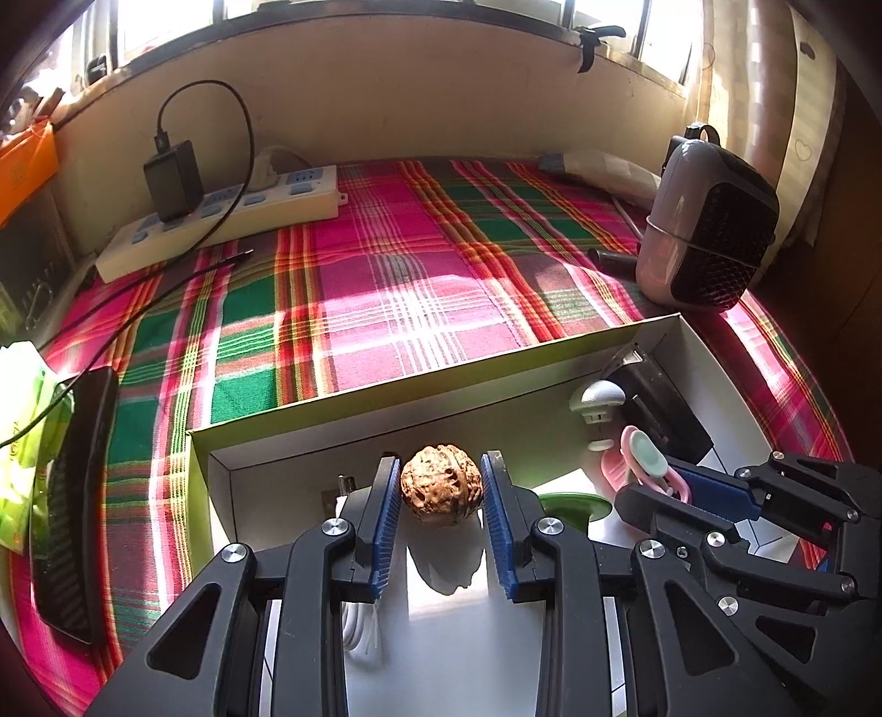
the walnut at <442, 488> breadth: 0.027m
